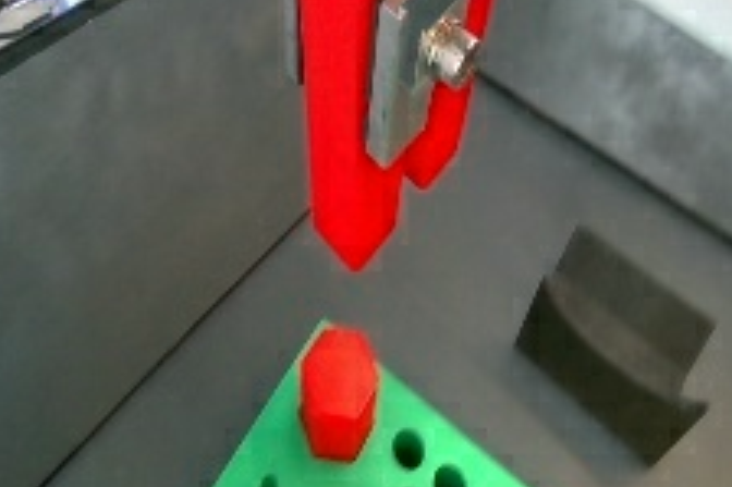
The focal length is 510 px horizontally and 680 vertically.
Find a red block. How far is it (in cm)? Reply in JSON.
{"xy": [341, 374], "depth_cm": 32.1}
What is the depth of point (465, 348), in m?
0.445
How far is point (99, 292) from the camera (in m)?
0.405
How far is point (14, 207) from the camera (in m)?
0.374
